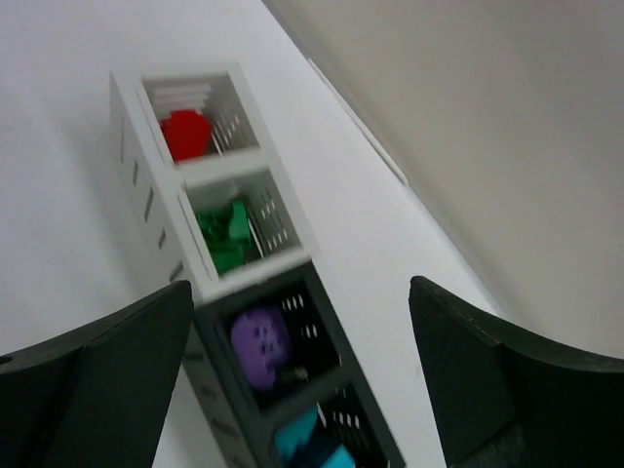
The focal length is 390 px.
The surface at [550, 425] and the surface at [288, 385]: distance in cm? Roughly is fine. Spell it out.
twenty-seven centimetres
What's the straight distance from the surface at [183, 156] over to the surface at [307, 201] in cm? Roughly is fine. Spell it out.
eighteen centimetres
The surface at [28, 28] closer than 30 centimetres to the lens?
no
